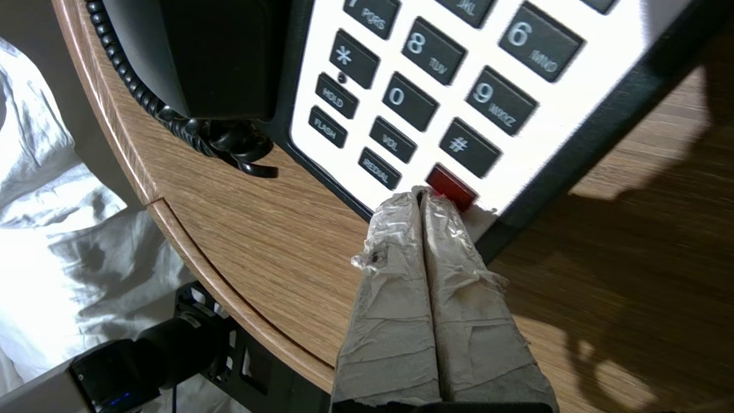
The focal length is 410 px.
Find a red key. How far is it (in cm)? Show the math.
Location: (451, 186)
Edges: (431, 171), (472, 205)
Size in the image = sqrt((472 - 431)^2 + (205 - 171)^2) = 53 px
Real size: about 1.4 cm
Distance from the camera = focal length * real size / size in the image = 410 * 1.4 / 53 = 10.8 cm
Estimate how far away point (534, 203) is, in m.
0.096
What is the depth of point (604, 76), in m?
0.071
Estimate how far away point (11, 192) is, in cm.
47.5
